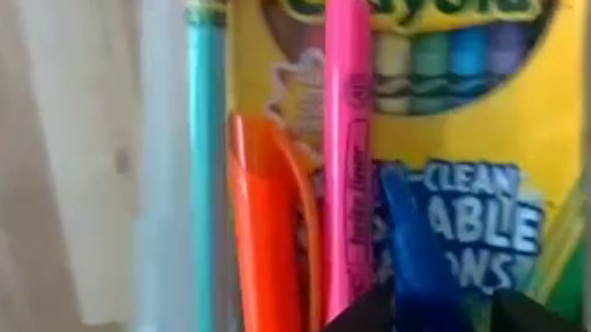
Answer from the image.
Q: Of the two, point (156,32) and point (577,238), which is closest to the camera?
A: point (577,238)
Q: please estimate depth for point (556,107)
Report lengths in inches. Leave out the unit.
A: 4.0
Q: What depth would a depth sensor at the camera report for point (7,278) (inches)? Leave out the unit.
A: 6.3
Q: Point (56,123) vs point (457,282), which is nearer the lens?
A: point (457,282)
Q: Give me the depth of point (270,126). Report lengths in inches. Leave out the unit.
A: 4.3
